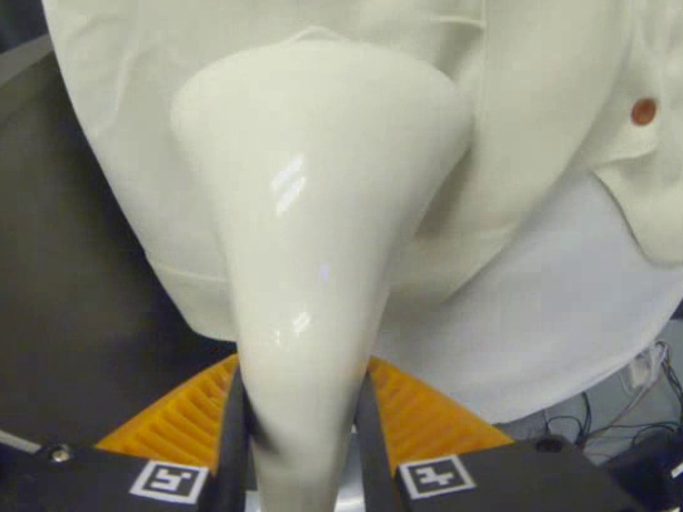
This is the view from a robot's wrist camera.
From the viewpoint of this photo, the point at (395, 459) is 8.5 cm away.
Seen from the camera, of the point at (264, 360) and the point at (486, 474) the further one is the point at (264, 360).
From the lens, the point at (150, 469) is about 6.8 cm away.
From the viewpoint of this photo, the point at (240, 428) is 10.3 cm away.
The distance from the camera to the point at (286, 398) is 11.7 cm.
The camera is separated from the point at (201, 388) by 12.0 cm.
